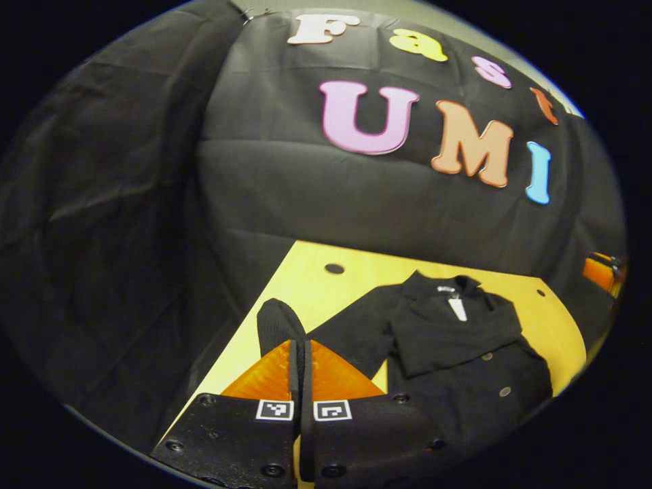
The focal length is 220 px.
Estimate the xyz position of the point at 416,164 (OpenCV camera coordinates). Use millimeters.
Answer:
(286, -280, 582)

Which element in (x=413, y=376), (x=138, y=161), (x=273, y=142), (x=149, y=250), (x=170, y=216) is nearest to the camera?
(x=413, y=376)

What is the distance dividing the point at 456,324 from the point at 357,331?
0.706 ft

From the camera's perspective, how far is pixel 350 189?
0.638 meters

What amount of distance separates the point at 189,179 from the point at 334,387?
75.5 cm

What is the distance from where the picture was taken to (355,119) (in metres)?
0.559

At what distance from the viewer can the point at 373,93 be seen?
0.512 m

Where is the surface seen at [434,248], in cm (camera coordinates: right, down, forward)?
(38.1, 1.3, 68.7)

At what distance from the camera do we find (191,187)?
2.009 feet

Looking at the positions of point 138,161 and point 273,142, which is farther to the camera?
point 273,142

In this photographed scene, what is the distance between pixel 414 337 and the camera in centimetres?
31.9

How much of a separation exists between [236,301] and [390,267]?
699mm

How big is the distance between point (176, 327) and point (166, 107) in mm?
791

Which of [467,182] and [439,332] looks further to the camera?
[467,182]

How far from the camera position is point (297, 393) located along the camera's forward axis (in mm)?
73

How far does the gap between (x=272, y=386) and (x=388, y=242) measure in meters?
0.666

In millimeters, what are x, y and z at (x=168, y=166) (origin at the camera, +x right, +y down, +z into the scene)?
(-438, -257, 449)

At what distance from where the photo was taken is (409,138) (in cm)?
55.5

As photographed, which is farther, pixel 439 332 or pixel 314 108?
pixel 314 108

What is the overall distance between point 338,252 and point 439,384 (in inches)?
18.89

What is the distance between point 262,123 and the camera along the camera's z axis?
57.7cm

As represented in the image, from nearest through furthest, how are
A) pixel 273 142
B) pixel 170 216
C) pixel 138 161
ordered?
pixel 138 161
pixel 170 216
pixel 273 142

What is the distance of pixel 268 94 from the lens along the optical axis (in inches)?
21.18
